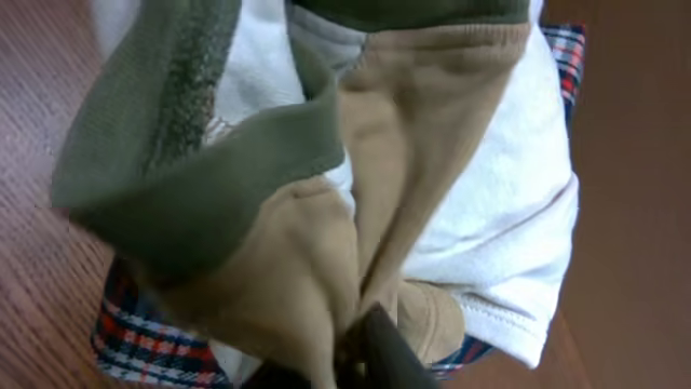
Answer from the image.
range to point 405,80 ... 8.7 centimeters.
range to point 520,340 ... 12.7 centimeters.
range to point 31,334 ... 14.2 centimeters.
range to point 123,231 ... 6.1 centimeters.
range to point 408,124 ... 9.0 centimeters.
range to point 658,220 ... 29.8 centimeters.
